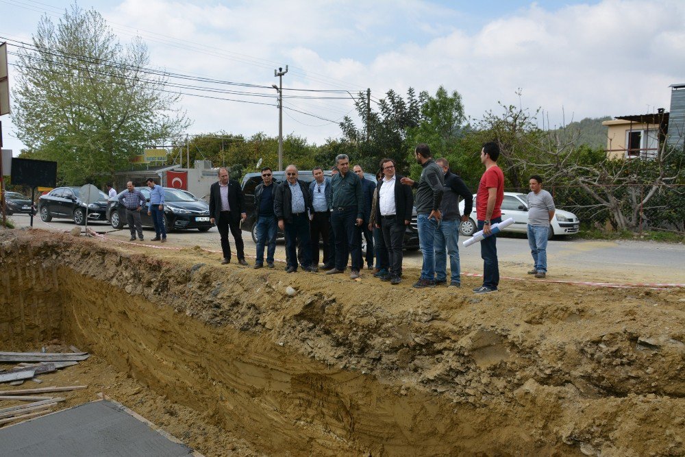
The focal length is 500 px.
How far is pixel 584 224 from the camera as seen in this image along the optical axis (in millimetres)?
16812

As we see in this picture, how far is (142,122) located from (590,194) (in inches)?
1061

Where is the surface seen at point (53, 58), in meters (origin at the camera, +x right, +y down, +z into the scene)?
(-17.57, -10.31, 30.34)

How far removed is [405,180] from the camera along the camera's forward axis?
236 inches

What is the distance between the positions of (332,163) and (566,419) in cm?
2914

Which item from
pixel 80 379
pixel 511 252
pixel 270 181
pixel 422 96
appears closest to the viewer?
pixel 270 181

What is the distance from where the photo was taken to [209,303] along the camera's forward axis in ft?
23.2

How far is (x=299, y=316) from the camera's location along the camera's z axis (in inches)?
225

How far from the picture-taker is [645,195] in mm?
16141

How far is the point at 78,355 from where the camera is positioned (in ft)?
34.2

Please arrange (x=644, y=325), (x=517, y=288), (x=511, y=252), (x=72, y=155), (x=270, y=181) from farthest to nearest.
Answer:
(x=72, y=155) → (x=511, y=252) → (x=270, y=181) → (x=517, y=288) → (x=644, y=325)

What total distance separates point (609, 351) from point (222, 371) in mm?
4843

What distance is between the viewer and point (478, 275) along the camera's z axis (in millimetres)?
7414

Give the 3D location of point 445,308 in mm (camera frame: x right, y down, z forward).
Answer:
(969, 753, 4699)

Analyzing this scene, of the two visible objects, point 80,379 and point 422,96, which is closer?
point 80,379

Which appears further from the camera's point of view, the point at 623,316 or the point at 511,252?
the point at 511,252

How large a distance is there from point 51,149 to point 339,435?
31.6 metres

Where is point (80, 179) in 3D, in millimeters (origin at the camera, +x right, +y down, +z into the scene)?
(-17067, -3168, 32562)

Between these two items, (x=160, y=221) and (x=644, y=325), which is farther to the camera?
(x=160, y=221)

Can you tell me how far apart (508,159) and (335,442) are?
51.6 feet

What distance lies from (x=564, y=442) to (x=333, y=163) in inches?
1132

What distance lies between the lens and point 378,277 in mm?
6469

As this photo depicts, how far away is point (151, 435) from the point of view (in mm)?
6719
